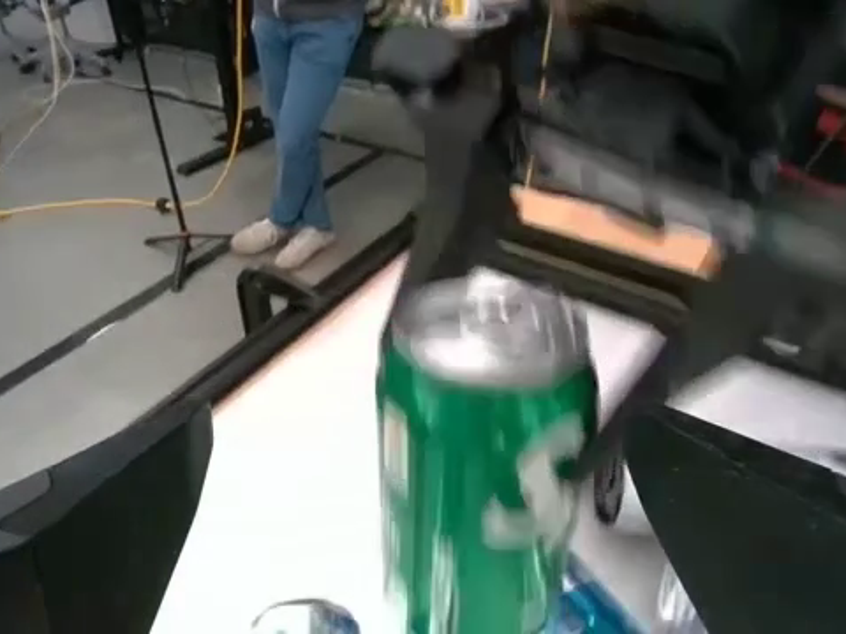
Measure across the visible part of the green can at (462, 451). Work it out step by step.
Physical span ≈ 5.3 cm
Edge pixels: (381, 451), (578, 451)
Span in the image = 578 − 381 = 197 px
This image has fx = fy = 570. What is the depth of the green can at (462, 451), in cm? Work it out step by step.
Distance from the camera = focal length × physical span / span in the image = 570 × 5.3 / 197 = 15.3 cm
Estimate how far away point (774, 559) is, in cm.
7.1
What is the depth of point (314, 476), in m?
0.36
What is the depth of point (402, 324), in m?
0.16
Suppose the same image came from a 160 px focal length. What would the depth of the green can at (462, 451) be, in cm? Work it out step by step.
Distance from the camera = focal length × physical span / span in the image = 160 × 5.3 / 197 = 4.3 cm
